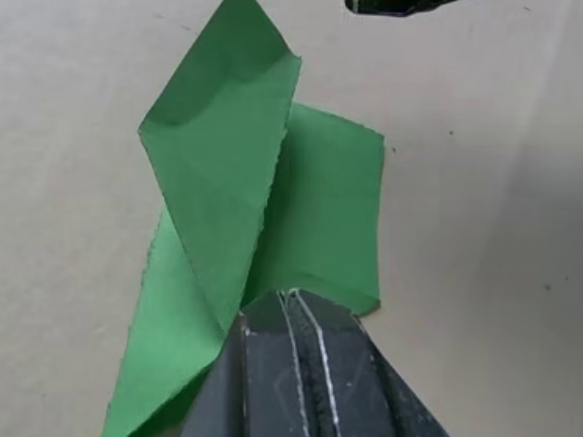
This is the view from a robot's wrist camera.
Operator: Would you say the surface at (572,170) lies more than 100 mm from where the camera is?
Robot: Yep
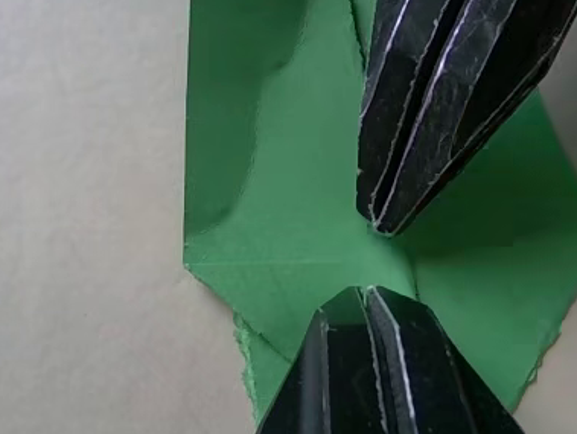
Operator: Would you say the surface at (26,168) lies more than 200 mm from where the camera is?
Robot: Nope
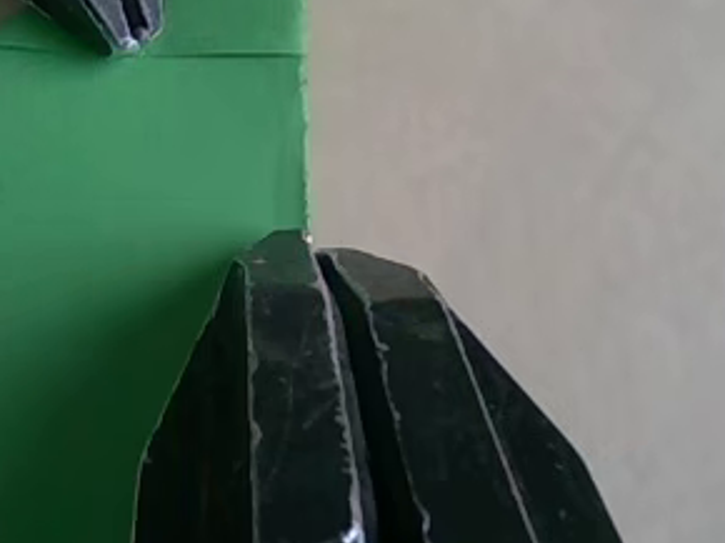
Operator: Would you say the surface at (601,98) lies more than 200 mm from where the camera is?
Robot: Nope
